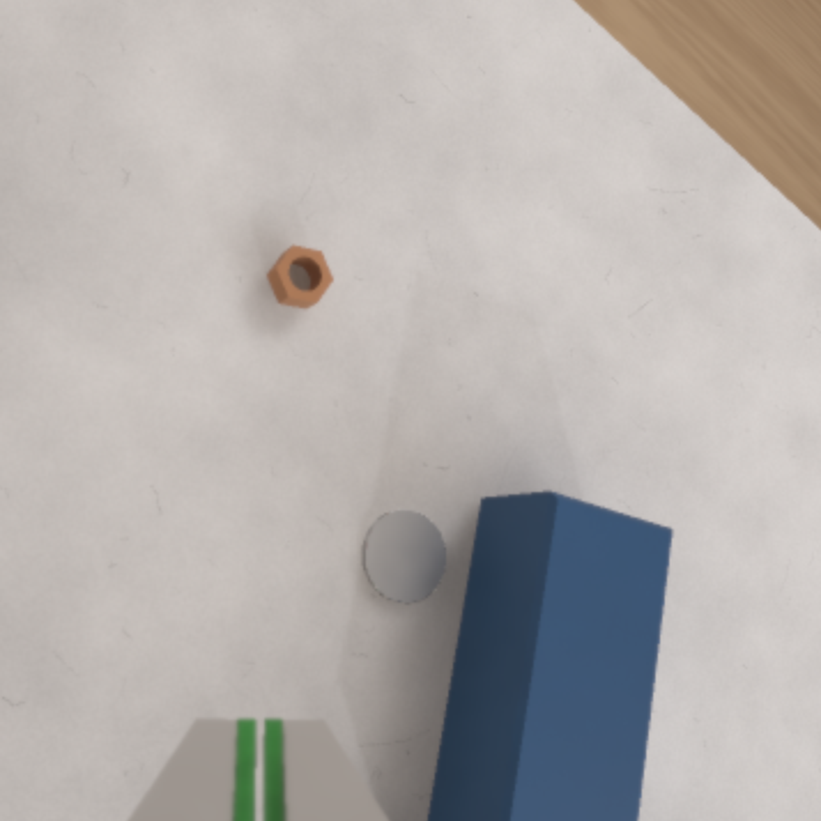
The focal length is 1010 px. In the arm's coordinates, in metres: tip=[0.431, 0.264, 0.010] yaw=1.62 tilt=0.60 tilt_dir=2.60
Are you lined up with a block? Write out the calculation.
Block: at (553, 670)
Spot straight below the gripper: (94, 666)
Gap right in the image ≈ 0.093 m
Gap up in the image ≈ -0.001 m
Image right, in the arm's axes = (cos(yaw), sin(yaw)) = (cos(1.62), sin(1.62)) = (-0.049, 0.999)
Image up, in the arm's axes = (-sin(yaw), cos(yaw)) = (-0.999, -0.049)
Move = gap right × image right + gap up × image up = 0.093 × (-0.049, 0.999) + (-0.001) × (-0.999, -0.049) = (-0.004, 0.093) m
Goal = tip + move = (0.431, 0.264) + (-0.004, 0.093) = (0.427, 0.357) m
Length of the move = √((-0.004)² + 0.093²) = 0.093 m
Lined up (within 0.02 m)? 0.093 ≥ 0.02, so no
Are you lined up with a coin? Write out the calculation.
Coin: at (403, 555)
Spot straight below the gripper: (94, 666)
Gap right in the image ≈ 0.073 m
Gap up in the image ≈ 0.024 m
Image right, in the arm's axes = (cos(yaw), sin(yaw)) = (cos(1.62), sin(1.62)) = (-0.049, 0.999)
Image up, in the arm's axes = (-sin(yaw), cos(yaw)) = (-0.999, -0.049)
Move = gap right × image right + gap up × image up = 0.073 × (-0.049, 0.999) + 0.024 × (-0.999, -0.049) = (-0.028, 0.072) m
Goal = tip + move = (0.431, 0.264) + (-0.028, 0.072) = (0.403, 0.336) m
Length of the move = √((-0.028)² + 0.072²) = 0.077 m
Lined up (within 0.02 m)? 0.077 ≥ 0.02, so no
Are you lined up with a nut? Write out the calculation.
Nut: at (313, 272)
Spot straight below the gripper: (94, 666)
Gap right in the image ≈ 0.050 m
Gap up in the image ≈ 0.091 m
Image right, in the arm's axes = (cos(yaw), sin(yaw)) = (cos(1.62), sin(1.62)) = (-0.049, 0.999)
Image up, in the arm's axes = (-sin(yaw), cos(yaw)) = (-0.999, -0.049)
Move = gap right × image right + gap up × image up = 0.050 × (-0.049, 0.999) + 0.091 × (-0.999, -0.049) = (-0.093, 0.045) m
Goal = tip + move = (0.431, 0.264) + (-0.093, 0.045) = (0.338, 0.309) m
Length of the move = √((-0.093)² + 0.045²) = 0.103 m
Lined up (within 0.02 m)? 0.103 ≥ 0.02, so no
